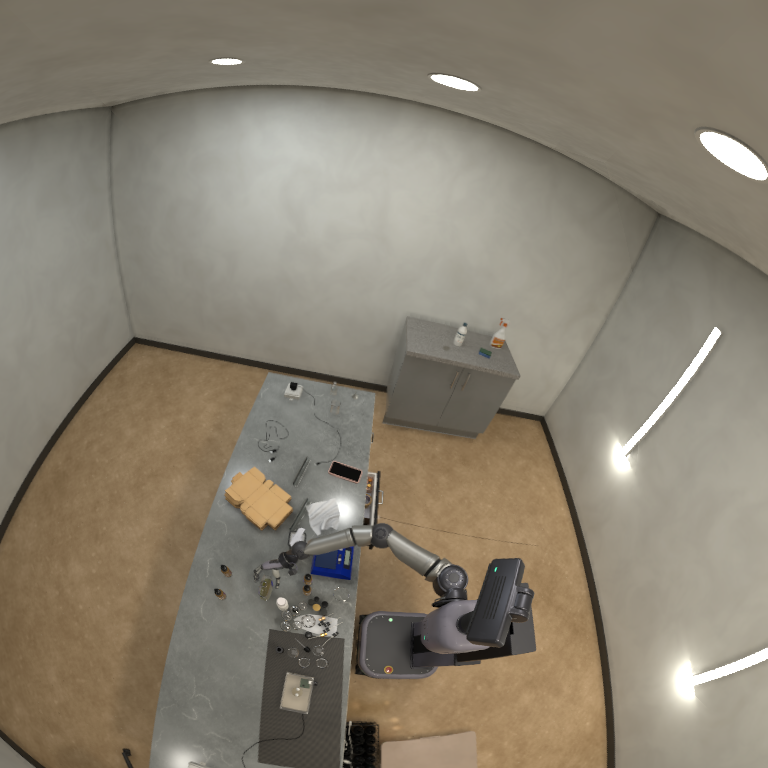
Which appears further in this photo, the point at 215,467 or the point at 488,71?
the point at 215,467

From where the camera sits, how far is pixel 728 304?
3.896 ft

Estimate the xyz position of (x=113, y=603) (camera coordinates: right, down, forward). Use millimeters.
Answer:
(-1671, 1356, 1192)

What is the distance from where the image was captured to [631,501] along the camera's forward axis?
183.1 cm

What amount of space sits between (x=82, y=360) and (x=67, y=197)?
144.9cm

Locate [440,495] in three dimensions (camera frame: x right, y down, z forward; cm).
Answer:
(44.1, 87.1, 243.1)

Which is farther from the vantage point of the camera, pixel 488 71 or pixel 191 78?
pixel 191 78

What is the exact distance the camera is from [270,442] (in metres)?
1.576

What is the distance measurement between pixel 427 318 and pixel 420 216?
2.795ft

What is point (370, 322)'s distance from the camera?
2.699 m

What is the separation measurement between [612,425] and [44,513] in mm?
4568

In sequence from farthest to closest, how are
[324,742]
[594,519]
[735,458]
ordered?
[594,519] → [735,458] → [324,742]

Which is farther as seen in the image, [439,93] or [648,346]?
[648,346]

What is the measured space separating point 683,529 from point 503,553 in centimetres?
133.6

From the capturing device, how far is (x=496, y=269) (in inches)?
91.32

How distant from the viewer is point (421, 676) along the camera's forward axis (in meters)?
1.223

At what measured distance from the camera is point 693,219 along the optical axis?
3.860 ft

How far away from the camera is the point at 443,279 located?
2.411 m

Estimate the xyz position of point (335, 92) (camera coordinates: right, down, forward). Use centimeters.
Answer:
(-31.6, -190.0, 151.9)

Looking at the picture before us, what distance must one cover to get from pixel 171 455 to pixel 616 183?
3992 mm

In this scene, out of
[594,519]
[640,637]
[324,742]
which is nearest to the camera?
[324,742]

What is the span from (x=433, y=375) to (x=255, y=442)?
4.540 feet

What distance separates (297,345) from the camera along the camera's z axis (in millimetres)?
2882
